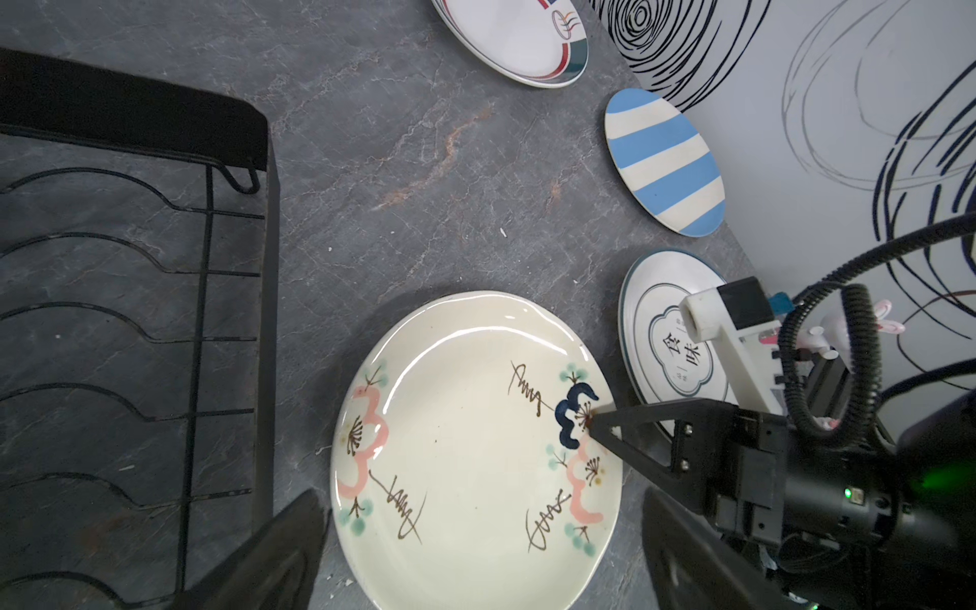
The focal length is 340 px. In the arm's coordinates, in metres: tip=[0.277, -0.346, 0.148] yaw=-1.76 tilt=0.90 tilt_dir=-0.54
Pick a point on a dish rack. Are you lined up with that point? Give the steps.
Dish rack: at (171, 132)
Where the gripper would land if lowered vertically: (395, 475)
Offset right in the image ≈ -0.137 m
Offset up in the image ≈ 0.161 m
Image right, in the arm's axes = (cos(yaw), sin(yaw)) = (cos(-1.76), sin(-1.76)) = (-0.188, -0.982)
Image up, in the arm's axes = (-sin(yaw), cos(yaw)) = (0.982, -0.188)
Move = offset right * image right + offset up * image up = -0.137 * (-0.188, -0.982) + 0.161 * (0.982, -0.188) = (0.184, 0.104) m
New position = tip + move = (0.277, -0.346) + (0.184, 0.104) = (0.461, -0.242) m
Distance to move = sqrt(0.184^2 + 0.104^2) = 0.211 m
Lined up (within 0.02 m)? 0.211 >= 0.02, so no
